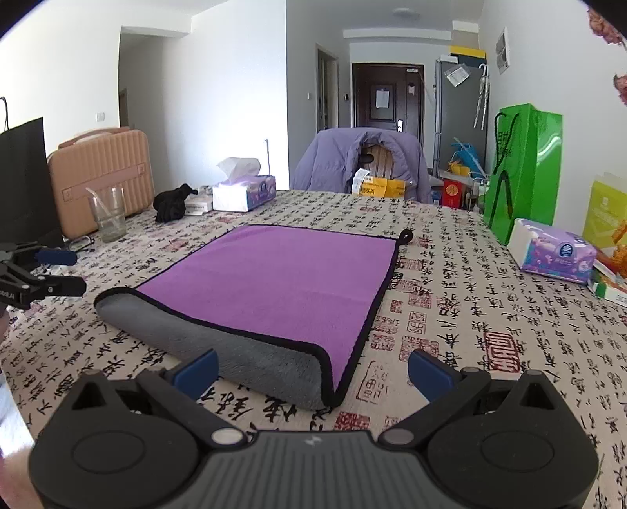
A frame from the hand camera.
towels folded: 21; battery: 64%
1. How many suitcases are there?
There is one suitcase.
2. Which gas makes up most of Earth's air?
Nitrogen.
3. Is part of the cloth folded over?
Yes, the near edge is.
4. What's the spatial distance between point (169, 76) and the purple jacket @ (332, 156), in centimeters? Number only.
337
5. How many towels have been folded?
21 towels have been folded.
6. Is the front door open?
No, it's closed.
